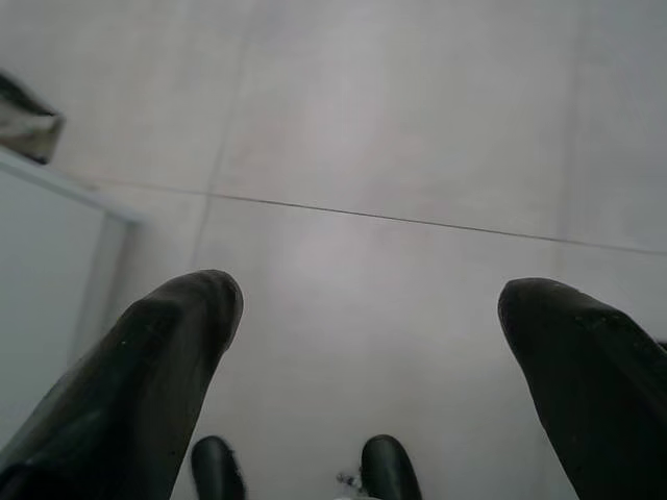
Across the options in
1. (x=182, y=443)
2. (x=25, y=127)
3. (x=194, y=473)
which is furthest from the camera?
(x=25, y=127)

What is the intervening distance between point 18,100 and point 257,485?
2.589 ft

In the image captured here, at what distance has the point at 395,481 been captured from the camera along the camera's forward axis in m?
0.559

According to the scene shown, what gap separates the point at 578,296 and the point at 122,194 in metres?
0.793

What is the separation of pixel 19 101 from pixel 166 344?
0.936m

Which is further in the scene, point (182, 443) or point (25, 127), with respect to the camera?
point (25, 127)

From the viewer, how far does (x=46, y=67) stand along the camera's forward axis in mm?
814

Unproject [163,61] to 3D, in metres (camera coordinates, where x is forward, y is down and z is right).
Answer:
(0.780, -0.344, -0.319)

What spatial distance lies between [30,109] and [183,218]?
38.4cm

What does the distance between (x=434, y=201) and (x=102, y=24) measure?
0.721 meters

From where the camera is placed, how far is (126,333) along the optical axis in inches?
2.55

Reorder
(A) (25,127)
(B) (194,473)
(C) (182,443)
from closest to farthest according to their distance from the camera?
(C) (182,443) → (B) (194,473) → (A) (25,127)

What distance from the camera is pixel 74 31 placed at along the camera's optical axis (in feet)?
2.675

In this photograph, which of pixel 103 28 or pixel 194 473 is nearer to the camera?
pixel 194 473

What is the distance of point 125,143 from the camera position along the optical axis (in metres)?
0.766

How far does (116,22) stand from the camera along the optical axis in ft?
2.644

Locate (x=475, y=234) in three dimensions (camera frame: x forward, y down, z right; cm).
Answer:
(63.2, -1.7, 21.3)

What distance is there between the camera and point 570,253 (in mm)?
612

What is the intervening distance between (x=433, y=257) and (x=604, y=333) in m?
0.576

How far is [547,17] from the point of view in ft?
2.467

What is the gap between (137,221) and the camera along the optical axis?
2.371 feet

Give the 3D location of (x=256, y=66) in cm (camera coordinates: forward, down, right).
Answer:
(75.0, -32.3, -13.8)

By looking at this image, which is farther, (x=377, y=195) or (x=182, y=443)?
(x=377, y=195)
